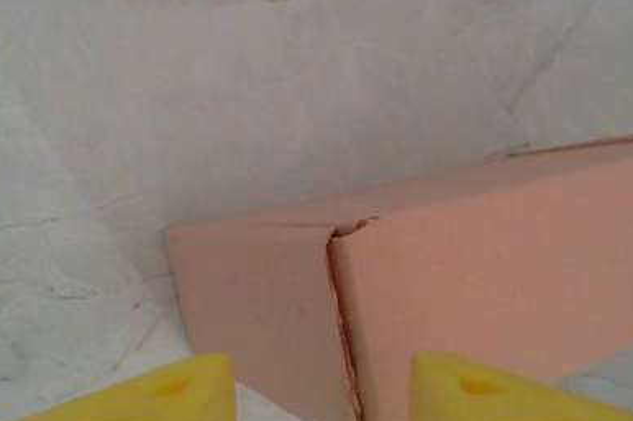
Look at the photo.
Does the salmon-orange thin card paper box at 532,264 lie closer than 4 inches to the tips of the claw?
yes
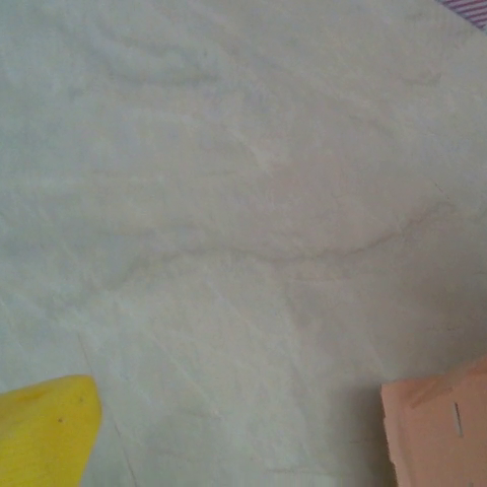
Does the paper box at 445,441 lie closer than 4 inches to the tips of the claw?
no
